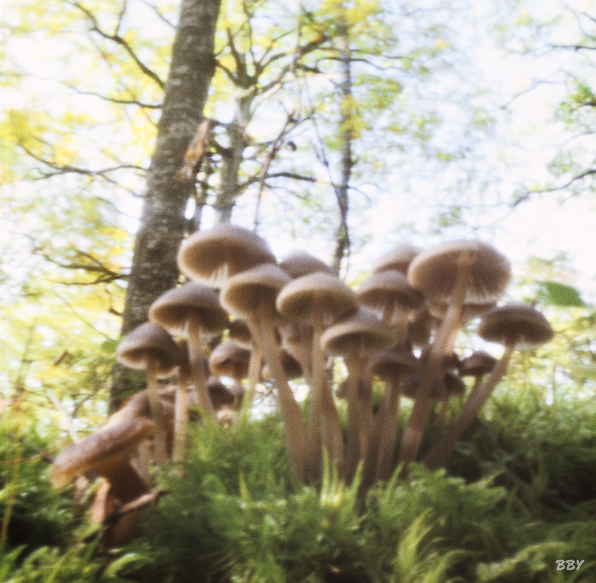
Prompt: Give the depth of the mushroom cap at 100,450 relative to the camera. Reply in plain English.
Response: I'd say 7.2 inches.

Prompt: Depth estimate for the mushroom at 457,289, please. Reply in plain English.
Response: About 9.4 inches from the camera.

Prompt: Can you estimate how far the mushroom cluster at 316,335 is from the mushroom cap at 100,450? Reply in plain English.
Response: Roughly 3.1 inches in a straight line.

